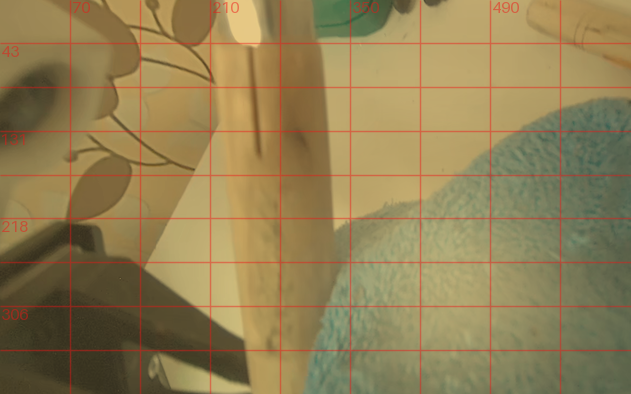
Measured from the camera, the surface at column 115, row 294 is 0.133m away.
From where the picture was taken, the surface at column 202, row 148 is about 0.683m away.
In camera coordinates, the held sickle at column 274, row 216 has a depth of 0.081m.
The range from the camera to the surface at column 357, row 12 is 0.368m.
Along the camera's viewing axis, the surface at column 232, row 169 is 0.084m out.
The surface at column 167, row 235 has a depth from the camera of 0.604m.
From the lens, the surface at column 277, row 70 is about 0.075m away.
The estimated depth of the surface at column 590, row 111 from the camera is 0.074m.
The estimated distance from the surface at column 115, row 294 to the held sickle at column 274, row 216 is 0.079m.
